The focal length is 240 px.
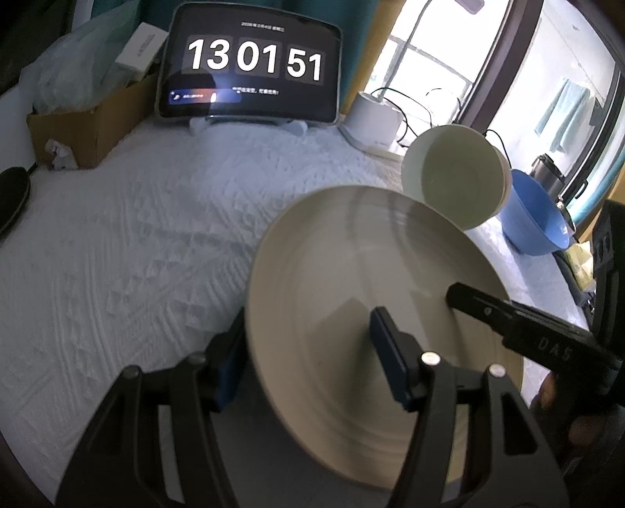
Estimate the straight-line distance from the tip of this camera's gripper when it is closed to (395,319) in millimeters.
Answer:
52

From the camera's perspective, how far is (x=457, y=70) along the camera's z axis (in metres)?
1.329

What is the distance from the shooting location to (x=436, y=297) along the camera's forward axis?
152 mm

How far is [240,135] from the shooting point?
0.797 ft

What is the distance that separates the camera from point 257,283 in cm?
9.7

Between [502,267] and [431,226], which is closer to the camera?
[431,226]

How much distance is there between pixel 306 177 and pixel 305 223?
102 mm

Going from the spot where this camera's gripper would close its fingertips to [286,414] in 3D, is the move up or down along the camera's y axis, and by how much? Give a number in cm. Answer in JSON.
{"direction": "down", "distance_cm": 2.1}

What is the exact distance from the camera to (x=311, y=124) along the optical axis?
1.003ft

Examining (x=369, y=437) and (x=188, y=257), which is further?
(x=188, y=257)

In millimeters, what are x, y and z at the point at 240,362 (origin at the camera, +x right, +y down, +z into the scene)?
(-28, 44, 86)

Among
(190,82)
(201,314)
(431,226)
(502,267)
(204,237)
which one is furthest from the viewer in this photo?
(502,267)

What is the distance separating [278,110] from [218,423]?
31.8cm

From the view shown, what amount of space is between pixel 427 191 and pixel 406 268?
157 millimetres

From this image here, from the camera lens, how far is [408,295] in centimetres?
14.8

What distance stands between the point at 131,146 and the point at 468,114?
27.40 inches

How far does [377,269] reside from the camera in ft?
0.499

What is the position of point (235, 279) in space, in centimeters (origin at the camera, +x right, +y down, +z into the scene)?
(-4.4, 1.6, 13.6)

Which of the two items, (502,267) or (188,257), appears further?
(502,267)

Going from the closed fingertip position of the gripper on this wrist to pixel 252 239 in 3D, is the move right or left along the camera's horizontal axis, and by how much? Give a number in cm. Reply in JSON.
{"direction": "left", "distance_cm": 3.9}

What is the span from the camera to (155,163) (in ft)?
0.582

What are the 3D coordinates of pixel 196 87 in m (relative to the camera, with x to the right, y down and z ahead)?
(-0.133, -0.192, 0.207)

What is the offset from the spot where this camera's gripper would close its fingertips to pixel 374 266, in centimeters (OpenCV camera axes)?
(4.2, -2.5, 2.1)

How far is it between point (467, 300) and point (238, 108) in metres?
0.303

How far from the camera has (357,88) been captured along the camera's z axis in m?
0.333

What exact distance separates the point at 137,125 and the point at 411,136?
1.547 feet

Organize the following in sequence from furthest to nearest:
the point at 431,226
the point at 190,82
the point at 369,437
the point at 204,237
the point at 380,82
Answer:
1. the point at 380,82
2. the point at 190,82
3. the point at 431,226
4. the point at 204,237
5. the point at 369,437
